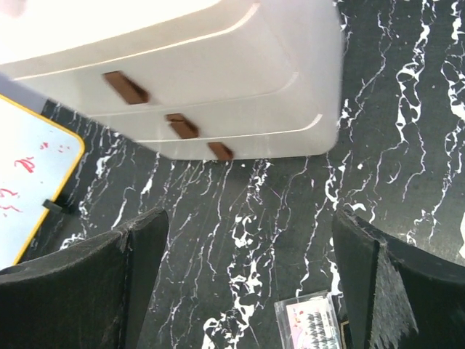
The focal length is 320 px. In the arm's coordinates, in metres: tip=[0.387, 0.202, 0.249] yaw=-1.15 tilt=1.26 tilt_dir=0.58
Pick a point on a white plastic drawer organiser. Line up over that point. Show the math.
White plastic drawer organiser: at (206, 75)
Going straight down, the gripper lands at: (344, 258)
Gap right in the image ≈ -0.054 m
Gap up in the image ≈ 0.122 m
Image right, in the arm's axes = (cos(yaw), sin(yaw)) = (cos(-1.15), sin(-1.15)) = (0.408, -0.913)
Image up, in the arm's axes = (-sin(yaw), cos(yaw)) = (0.913, 0.408)
Move = gap right * image right + gap up * image up = -0.054 * (0.408, -0.913) + 0.122 * (0.913, 0.408) = (0.089, 0.099) m
Goal = tip + move = (0.387, 0.202) + (0.089, 0.099) = (0.476, 0.301) m
Length of the move = sqrt(0.089^2 + 0.099^2) = 0.133 m
Lined up before moving (within 0.02 m)? 0.133 >= 0.02, so no
